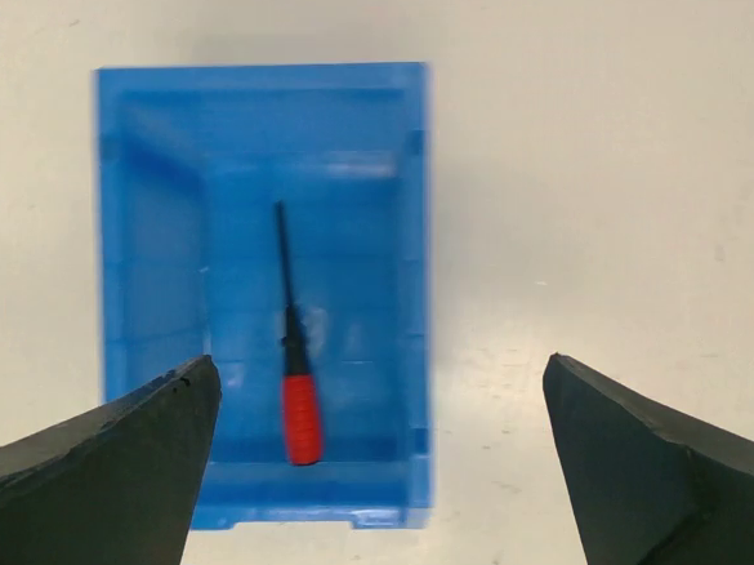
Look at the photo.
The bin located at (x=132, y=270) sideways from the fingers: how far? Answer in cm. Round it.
left by 12 cm
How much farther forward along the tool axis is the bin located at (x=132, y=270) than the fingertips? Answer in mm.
101 mm
